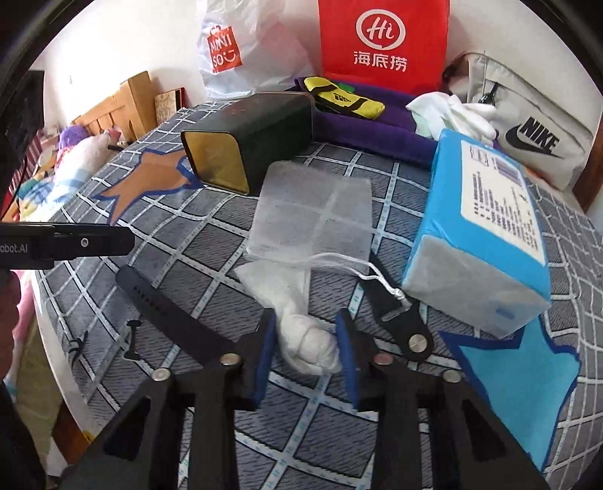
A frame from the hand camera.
The front-to-back separation from the spot at pixel [404, 265] back to the spot at pixel [357, 147] is 8.7 cm.
The range from the camera to the spot at pixel [417, 176] is 20.5 cm.
As far as I can tell, the spot at pixel [314, 242] is 15.7 cm from the camera.
From where the picture was taken, the spot at pixel [218, 245] is about 16.0 cm away.
The distance from the camera to the spot at pixel [133, 304] is 13.2 cm.
The spot at pixel [330, 259] lies at roughly 14.6 cm from the camera.
